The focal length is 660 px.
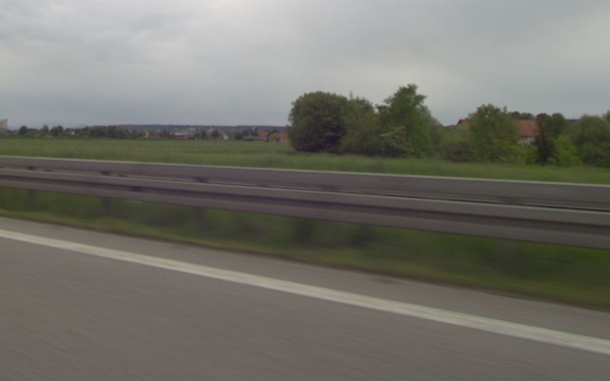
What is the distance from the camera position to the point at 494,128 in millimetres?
84081

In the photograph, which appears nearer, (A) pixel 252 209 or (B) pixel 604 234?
(B) pixel 604 234

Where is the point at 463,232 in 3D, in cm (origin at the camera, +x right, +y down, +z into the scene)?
(148, 36, 675)

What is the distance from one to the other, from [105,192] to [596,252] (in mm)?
6242

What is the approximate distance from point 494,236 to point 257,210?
273cm

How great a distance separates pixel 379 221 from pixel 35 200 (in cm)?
671

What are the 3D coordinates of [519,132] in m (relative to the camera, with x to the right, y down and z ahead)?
(25.15, -6.92, 83.80)

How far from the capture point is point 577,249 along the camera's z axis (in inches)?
269

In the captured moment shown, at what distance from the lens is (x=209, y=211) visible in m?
9.75

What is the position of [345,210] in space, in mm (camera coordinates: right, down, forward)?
(414, 197, 7462)

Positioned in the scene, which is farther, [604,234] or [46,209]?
[46,209]

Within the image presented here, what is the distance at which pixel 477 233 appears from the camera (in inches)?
262

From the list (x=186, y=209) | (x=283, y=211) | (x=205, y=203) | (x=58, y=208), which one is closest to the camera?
(x=283, y=211)

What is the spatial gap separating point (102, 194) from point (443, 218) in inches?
191

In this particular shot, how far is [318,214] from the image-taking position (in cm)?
760

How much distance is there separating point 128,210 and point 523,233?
20.7 ft

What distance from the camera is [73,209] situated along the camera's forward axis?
10807 millimetres

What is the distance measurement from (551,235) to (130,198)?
5.44m

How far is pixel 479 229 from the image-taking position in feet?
22.0

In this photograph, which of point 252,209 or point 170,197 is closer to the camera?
point 252,209

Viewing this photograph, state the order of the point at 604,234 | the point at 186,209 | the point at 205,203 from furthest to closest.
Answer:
the point at 186,209
the point at 205,203
the point at 604,234

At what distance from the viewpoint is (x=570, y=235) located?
625 centimetres

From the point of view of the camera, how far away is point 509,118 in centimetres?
8427
